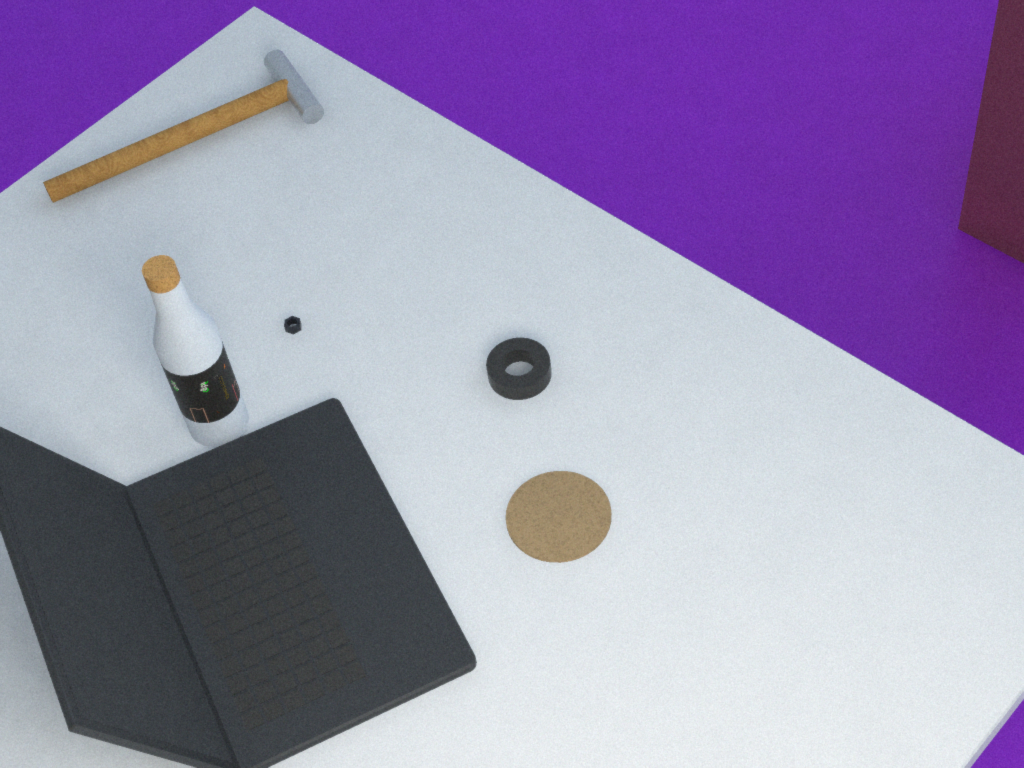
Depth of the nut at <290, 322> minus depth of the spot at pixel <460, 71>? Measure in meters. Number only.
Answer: -1.45
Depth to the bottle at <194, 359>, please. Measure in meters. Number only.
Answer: 1.53
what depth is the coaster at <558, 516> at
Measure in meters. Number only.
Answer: 1.55
